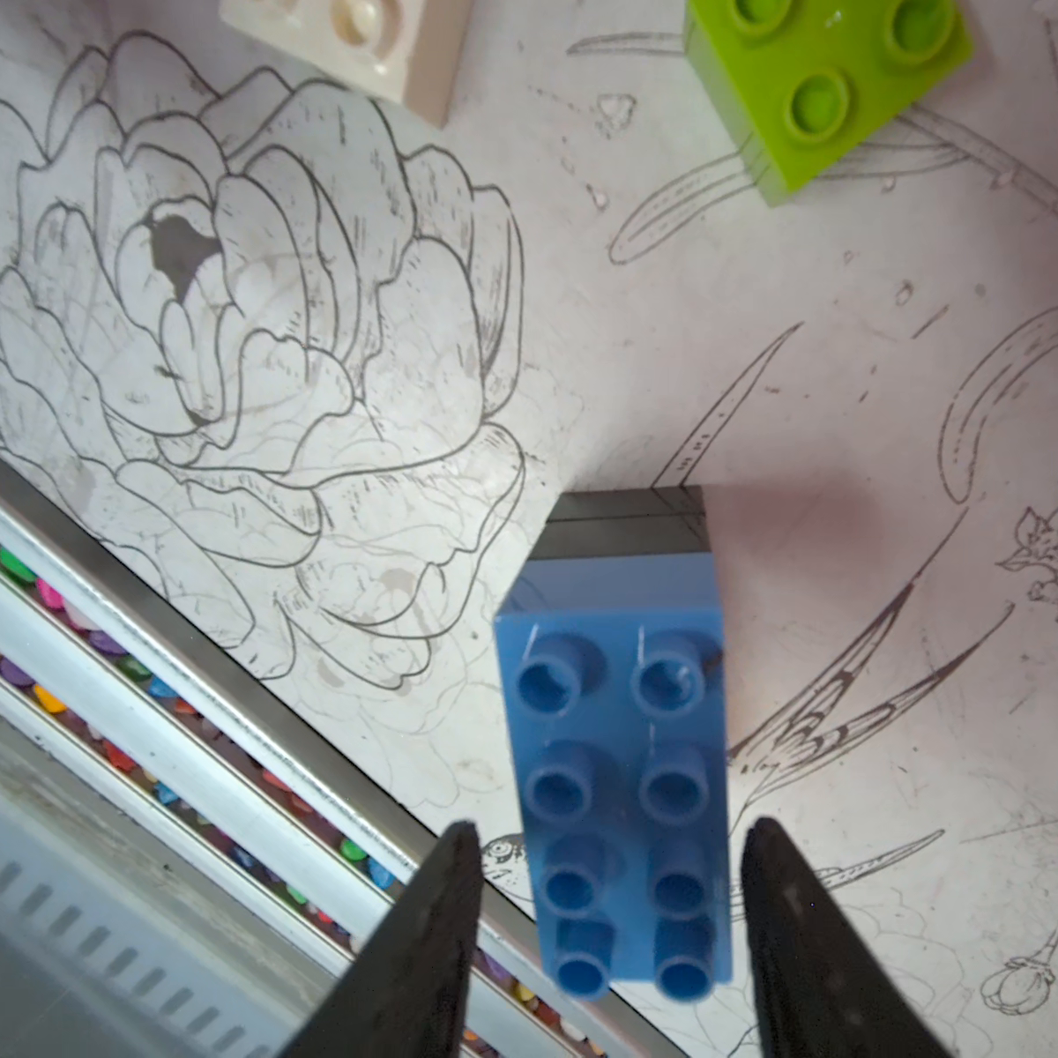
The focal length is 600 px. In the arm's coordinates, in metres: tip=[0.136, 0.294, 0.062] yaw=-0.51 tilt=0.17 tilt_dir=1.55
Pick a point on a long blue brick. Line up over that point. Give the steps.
Long blue brick: pixel (616, 731)
Going straight down, the gripper lands at: (614, 857)
Error right in the image ≈ 0.001 m
Error up in the image ≈ 0.027 m
Image right, in the arm's axes = (cos(yaw), sin(yaw)) = (cos(-0.51), sin(-0.51)) = (0.873, -0.488)
Image up, in the arm's axes = (-sin(yaw), cos(yaw)) = (0.488, 0.873)
Move = error right × image right + error up × image up = 0.001 × (0.873, -0.488) + 0.027 × (0.488, 0.873) = (0.014, 0.023) m
Target = tip + move = (0.136, 0.294) + (0.014, 0.023) = (0.150, 0.317) m
Distance to move = √(0.014² + 0.023²) = 0.027 m
Lined up already (within 0.02 m)? 0.027 ≥ 0.02, so no
